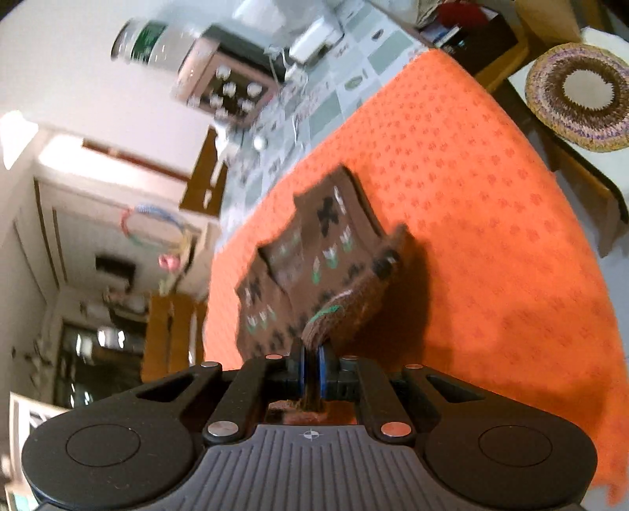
The camera sees the spot at x=89, y=140 at a depth of 113.3 centimeters.
Seen from the camera, of the spot at x=463, y=223 and the spot at x=175, y=356 the further one is the spot at x=175, y=356.
The distance between the lens and the spot at x=395, y=414 is 6.2 centimeters.
The range from the camera to the spot at x=511, y=175 is 21.3 centimeters.
Looking at the spot at x=446, y=317 and the spot at x=512, y=235, the camera sits closer to the spot at x=512, y=235.
